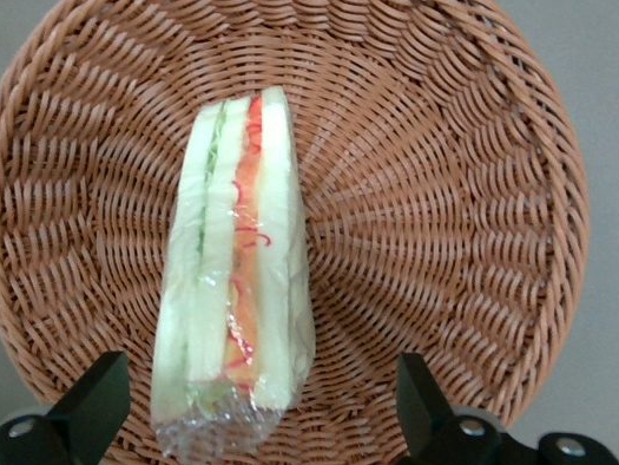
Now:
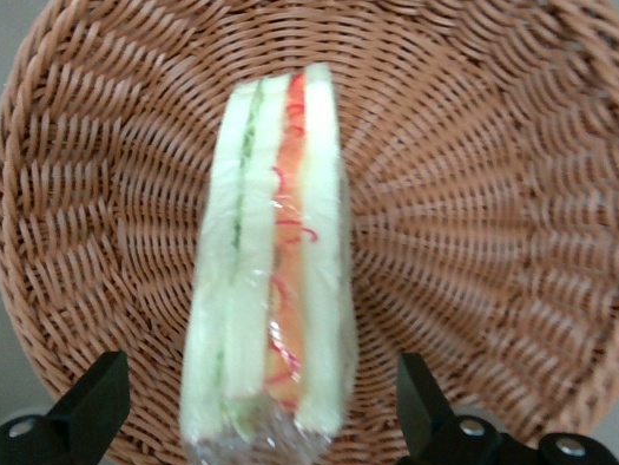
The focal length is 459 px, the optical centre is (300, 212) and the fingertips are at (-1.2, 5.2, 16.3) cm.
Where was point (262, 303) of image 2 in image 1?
[221, 299]
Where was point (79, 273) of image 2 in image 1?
[61, 283]
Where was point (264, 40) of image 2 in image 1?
[227, 66]
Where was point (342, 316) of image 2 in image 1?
[295, 310]
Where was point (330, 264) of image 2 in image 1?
[281, 264]
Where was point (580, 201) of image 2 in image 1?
[510, 203]
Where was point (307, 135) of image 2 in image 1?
[262, 151]
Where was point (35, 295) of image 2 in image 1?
[20, 304]
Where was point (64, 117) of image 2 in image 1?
[44, 139]
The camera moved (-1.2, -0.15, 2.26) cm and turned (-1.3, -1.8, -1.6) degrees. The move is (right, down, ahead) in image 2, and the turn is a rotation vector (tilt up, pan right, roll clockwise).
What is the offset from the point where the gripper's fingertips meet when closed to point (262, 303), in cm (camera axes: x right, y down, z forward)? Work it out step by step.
Match in image 1: (221, 299)
Lens distortion: small
Without the rotation = (221, 299) rotated by (1.3, 1.8, 1.6) degrees = (234, 286)
Disparity in x = 234 - 262 = -28 px
Pixels from centre = 234 - 300 = -66 px
Depth = (focal length * move right - pixels from centre * move ahead) / disparity = (459 * (-1.2) - (-66) * 2.26) / (-28) = (-550.8 - (-149.16)) / (-28) = -401.64 / (-28) = 14.3 cm
Right of the camera = (x - centre x) * depth / focal length = (262 - 300) * 14.3 / 459 = -1.2 cm
Down from the camera = (y - centre y) * depth / focal length = (303 - 212) * 14.3 / 459 = 2.8 cm
From the fingertips = (right, down, depth) - fingertips = (-1.2, 2.8, 14.3) - (-1.2, 5.2, 16.3) = (0.0, -2.4, -2.0) cm
Between the fingers? no
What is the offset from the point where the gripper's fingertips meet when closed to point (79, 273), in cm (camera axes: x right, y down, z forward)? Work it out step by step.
Match in image 1: (61, 283)
Lens distortion: small
Without the rotation = (61, 283) rotated by (1.3, 1.8, 1.6) degrees = (78, 265)
Disparity in y = 265 - 273 = -8 px, too small to triangulate
Estimated depth ≈ 23.7 cm
Right of the camera = (x - centre x) * depth / focal length = (79 - 300) * 23.7 / 459 = -11.4 cm
Down from the camera = (y - centre y) * depth / focal length = (273 - 212) * 23.7 / 459 = 3.1 cm
From the fingertips = (right, down, depth) - fingertips = (-11.4, 3.1, 23.7) - (-1.2, 5.2, 16.3) = (-10.2, -2.1, 7.4) cm
Between the fingers? no
